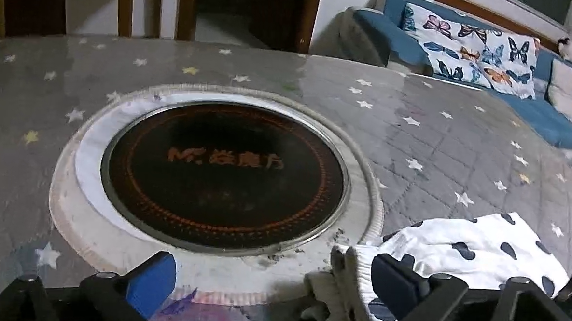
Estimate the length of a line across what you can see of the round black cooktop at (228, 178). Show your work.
Actual size ≈ 22.8 cm
Opposite edges: (102, 165), (345, 190)
Size in pixels = √((345 - 102)² + (190 - 165)²) = 244 px
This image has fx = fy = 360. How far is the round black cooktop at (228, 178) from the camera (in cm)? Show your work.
Depth = focal length × actual size / size in pixels = 360 × 22.8 / 244 = 33.6 cm
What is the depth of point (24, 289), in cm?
8.0
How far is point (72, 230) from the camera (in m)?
0.236
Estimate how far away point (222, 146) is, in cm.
35.9
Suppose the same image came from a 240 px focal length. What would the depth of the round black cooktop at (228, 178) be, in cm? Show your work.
Depth = focal length × actual size / size in pixels = 240 × 22.8 / 244 = 22.4 cm
